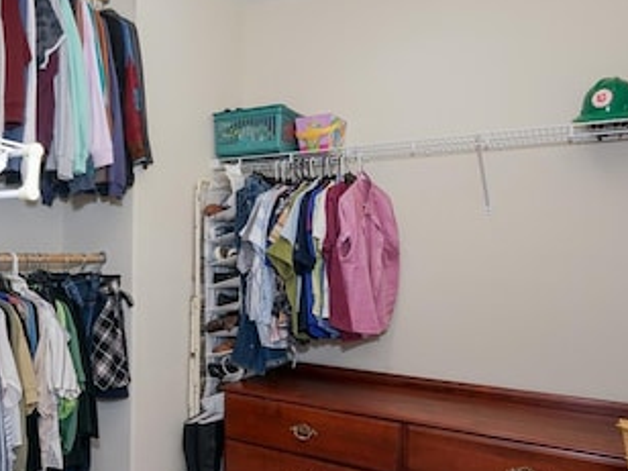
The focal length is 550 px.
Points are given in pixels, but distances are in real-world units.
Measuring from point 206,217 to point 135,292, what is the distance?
55 cm

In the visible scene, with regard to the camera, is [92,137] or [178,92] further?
[178,92]

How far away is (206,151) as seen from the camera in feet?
8.95

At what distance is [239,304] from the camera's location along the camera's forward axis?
2.71 meters

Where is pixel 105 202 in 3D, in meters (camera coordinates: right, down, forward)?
(-0.92, -0.14, 2.33)

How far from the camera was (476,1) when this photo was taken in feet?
8.54

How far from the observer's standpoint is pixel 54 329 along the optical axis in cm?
184

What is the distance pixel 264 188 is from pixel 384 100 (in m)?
0.73

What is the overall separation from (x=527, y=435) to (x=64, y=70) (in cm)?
206

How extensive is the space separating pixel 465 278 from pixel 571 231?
1.49 feet

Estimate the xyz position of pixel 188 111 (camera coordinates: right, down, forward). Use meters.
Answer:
(-0.61, -0.59, 2.60)

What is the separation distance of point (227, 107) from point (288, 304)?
3.77ft

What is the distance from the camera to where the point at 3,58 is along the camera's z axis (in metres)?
1.72

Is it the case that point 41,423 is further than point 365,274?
No

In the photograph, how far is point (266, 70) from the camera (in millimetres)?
3006

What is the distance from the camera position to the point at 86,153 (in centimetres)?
194

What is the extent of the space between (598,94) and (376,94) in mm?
953

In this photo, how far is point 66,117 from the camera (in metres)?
1.88

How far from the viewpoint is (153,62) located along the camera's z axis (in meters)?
2.39

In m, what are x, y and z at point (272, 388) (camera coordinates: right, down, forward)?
(-0.20, 0.68, 2.45)

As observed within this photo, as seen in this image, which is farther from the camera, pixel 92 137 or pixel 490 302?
pixel 490 302

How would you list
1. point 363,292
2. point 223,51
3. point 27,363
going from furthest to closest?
point 223,51 > point 363,292 > point 27,363

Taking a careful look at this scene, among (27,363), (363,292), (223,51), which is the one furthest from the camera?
(223,51)
